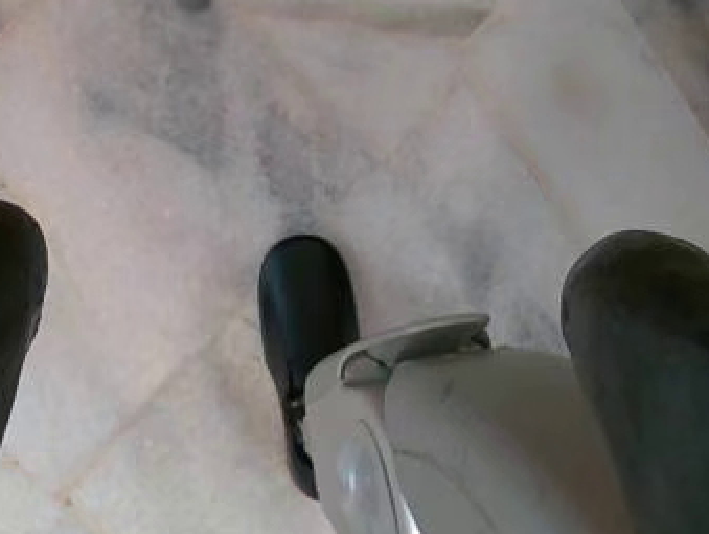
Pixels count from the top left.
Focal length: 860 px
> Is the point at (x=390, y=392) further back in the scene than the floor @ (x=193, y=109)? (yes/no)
no
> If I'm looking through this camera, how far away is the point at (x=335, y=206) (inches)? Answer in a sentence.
The camera sees the point at (x=335, y=206) at a depth of 25.7 inches.
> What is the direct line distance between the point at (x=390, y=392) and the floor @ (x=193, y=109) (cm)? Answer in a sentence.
The 3D distance between the point at (x=390, y=392) and the floor @ (x=193, y=109) comes to 39.5 centimetres.
